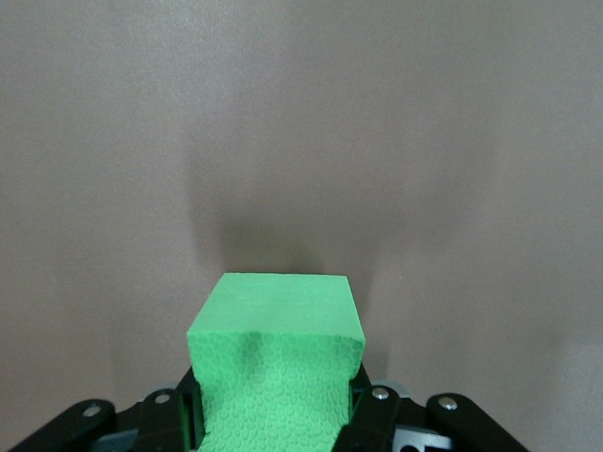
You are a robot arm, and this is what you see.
Prompt: The green block @ (275, 363) and the spot at pixel (8, 148): distance? Answer in millimetres. Use a full sentence.
Response: The estimated distance from the spot at pixel (8, 148) to the green block @ (275, 363) is 155 mm.

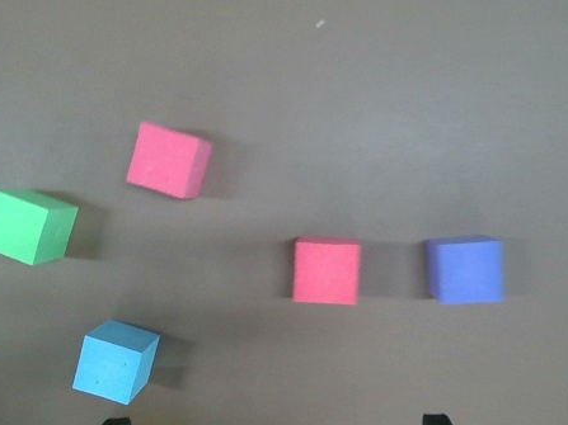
Prompt: The red block @ (327, 269) and the spot at pixel (378, 250): distance? Answer in millimetres. Use a full sentence.
Response: The estimated distance from the spot at pixel (378, 250) to the red block @ (327, 269) is 82 mm.

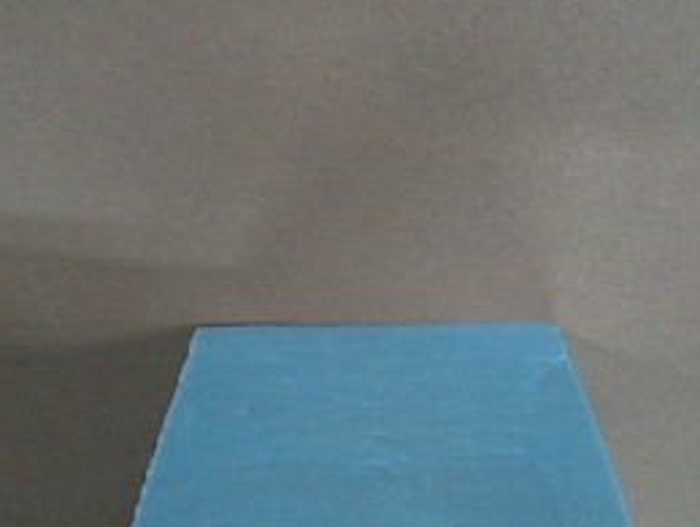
Prompt: The spot at pixel (174, 195) and the spot at pixel (174, 517): distance? Answer in millimetres. Use a full sentence.
Response: The estimated distance from the spot at pixel (174, 517) to the spot at pixel (174, 195) is 56 mm.

